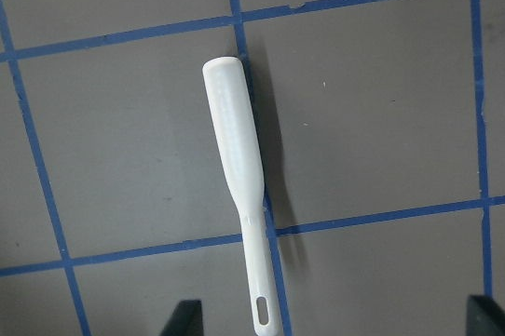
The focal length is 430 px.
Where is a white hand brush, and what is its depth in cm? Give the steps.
Position in the image: (222, 72)
Edges: (220, 57), (276, 333)
Size in pixels = √((276 − 220)² + (333 − 57)²) = 282 px
Real size ≈ 27.5 cm
Distance from the camera = focal length × real size ÷ size in pixels = 430 × 27.5 ÷ 282 = 41.9 cm
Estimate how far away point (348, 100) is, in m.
0.464
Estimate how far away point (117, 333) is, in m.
0.520
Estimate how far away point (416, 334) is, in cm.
52.4
